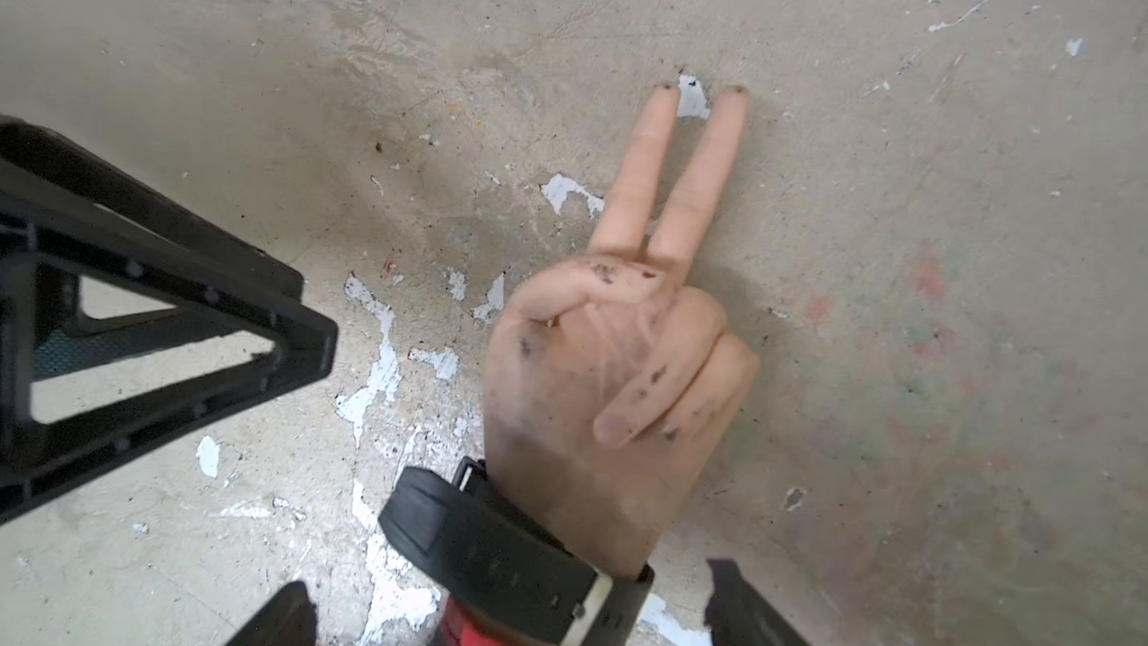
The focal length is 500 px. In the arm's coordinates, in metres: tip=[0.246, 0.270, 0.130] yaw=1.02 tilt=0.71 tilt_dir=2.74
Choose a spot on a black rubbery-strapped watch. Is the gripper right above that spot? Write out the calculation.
Black rubbery-strapped watch: at (456, 527)
Where the gripper would land: (532, 563)
Gap right in the image ≈ -0.021 m
Gap up in the image ≈ 0.008 m
Image right, in the arm's axes = (cos(yaw), sin(yaw)) = (cos(1.02), sin(1.02)) = (0.523, 0.852)
Image up, in the arm's axes = (-sin(yaw), cos(yaw)) = (-0.852, 0.523)
Move = gap right · image right + gap up · image up = -0.021 · (0.523, 0.852) + 0.008 · (-0.852, 0.523) = (-0.018, -0.014) m
New position = tip + move = (0.246, 0.270) + (-0.018, -0.014) = (0.228, 0.256) m
Length of the move = √((-0.018)² + (-0.014)²) = 0.023 m
Lined up (within 0.02 m)? 0.023 ≥ 0.02, so no
